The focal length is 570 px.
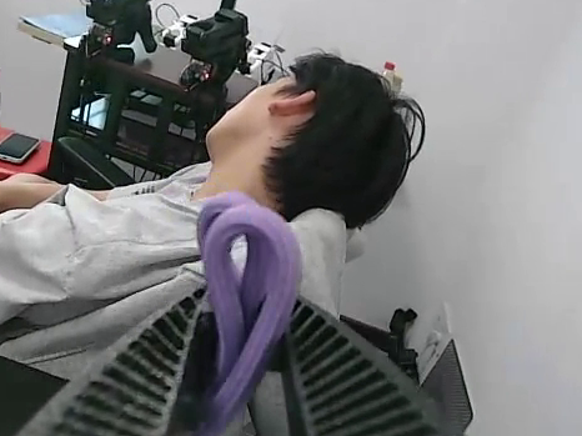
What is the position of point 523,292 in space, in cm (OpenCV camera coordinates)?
(45.5, 14.6, 112.9)

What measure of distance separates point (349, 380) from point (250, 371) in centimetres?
2.5

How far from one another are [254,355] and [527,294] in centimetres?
110.3

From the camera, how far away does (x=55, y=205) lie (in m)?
0.587

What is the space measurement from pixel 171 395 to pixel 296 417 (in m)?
0.021

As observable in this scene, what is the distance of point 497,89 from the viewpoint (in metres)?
1.547

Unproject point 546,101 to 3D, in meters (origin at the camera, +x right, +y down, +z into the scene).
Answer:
(0.566, -0.258, 1.268)

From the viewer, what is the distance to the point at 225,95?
3.915 feet

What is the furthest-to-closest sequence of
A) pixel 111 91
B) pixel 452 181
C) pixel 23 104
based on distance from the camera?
pixel 23 104, pixel 452 181, pixel 111 91

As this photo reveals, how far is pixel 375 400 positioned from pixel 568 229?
1064 millimetres

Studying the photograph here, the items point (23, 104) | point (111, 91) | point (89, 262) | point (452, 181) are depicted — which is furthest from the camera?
point (23, 104)

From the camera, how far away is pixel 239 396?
116 millimetres

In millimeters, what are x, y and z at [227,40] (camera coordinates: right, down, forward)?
(-131, -368, 1161)

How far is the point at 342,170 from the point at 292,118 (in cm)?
8.8

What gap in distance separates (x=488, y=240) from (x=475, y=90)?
53.1cm

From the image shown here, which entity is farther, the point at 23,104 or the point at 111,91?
the point at 23,104

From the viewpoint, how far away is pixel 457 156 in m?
1.688

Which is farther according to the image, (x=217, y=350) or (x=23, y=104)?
(x=23, y=104)

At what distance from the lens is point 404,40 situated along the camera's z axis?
1954 millimetres

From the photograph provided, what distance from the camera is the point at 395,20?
1935mm

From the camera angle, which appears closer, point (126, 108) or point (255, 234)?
point (255, 234)

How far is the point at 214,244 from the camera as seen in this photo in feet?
0.386

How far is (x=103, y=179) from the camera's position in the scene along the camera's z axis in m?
1.026
